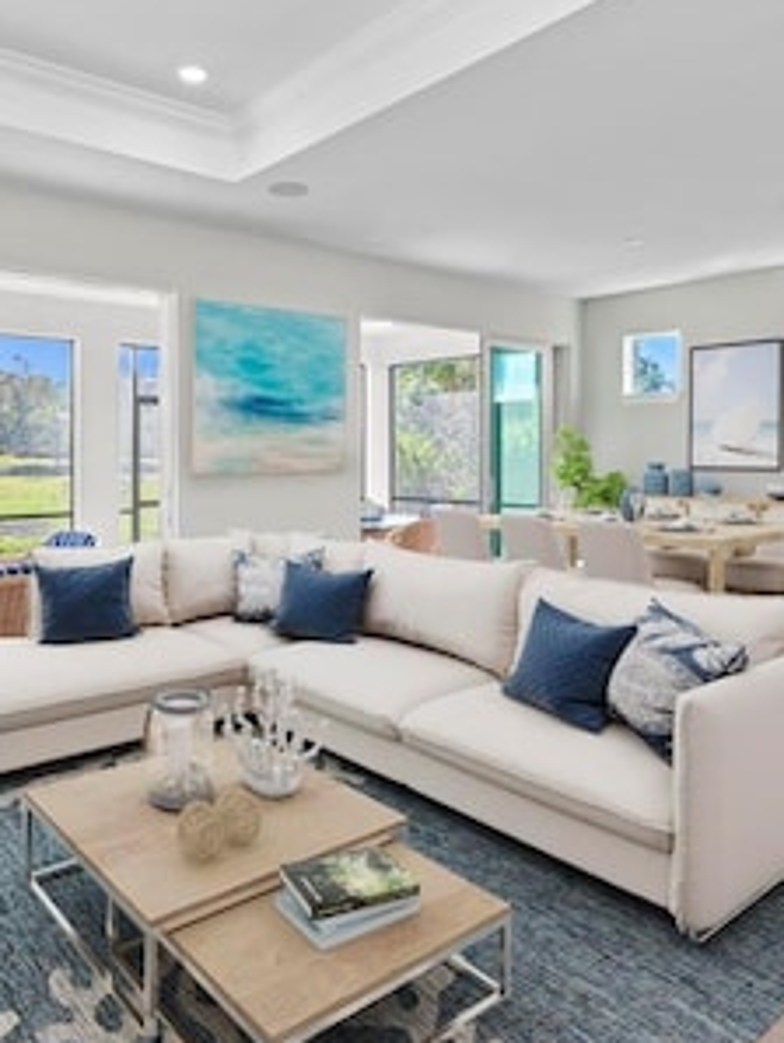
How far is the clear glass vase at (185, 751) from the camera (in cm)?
239.3
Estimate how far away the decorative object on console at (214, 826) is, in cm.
201.8
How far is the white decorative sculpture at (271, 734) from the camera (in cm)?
237.7
